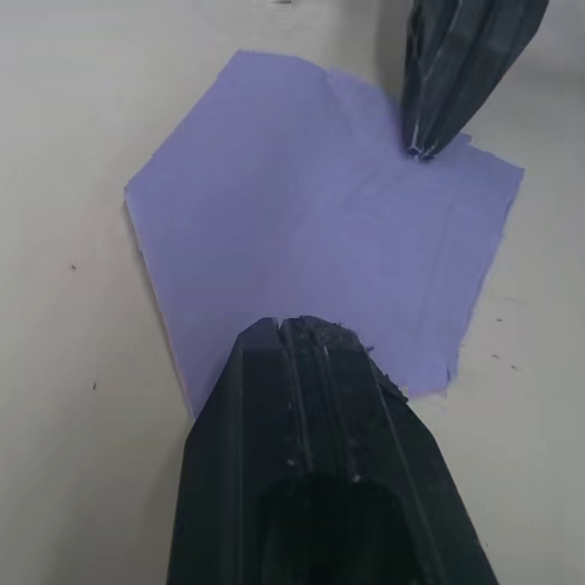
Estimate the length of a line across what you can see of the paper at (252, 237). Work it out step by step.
Actual size: about 8.1 cm
Opposite edges: (126, 195), (471, 310)
Size in the image = sqrt((471 - 126)^2 + (310 - 195)^2) = 364 px
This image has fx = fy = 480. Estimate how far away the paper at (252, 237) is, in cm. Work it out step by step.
Distance from the camera = focal length * actual size / size in the image = 480 * 8.1 / 364 = 10.7 cm
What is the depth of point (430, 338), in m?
0.10
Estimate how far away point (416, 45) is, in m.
0.13
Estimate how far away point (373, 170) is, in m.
0.13
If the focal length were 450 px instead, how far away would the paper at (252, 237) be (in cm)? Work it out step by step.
Distance from the camera = focal length * actual size / size in the image = 450 * 8.1 / 364 = 10.0 cm
